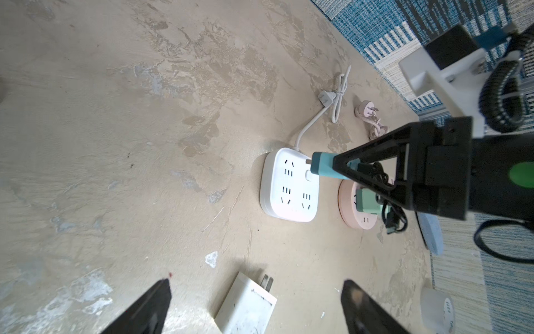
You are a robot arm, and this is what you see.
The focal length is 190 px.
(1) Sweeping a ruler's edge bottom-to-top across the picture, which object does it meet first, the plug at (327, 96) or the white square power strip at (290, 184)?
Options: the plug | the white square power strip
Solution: the white square power strip
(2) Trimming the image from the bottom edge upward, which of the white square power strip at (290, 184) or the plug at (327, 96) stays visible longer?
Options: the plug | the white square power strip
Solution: the plug
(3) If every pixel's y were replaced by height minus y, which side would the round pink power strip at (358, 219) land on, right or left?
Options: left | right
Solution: right
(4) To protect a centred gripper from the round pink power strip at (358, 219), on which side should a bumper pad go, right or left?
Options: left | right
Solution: right
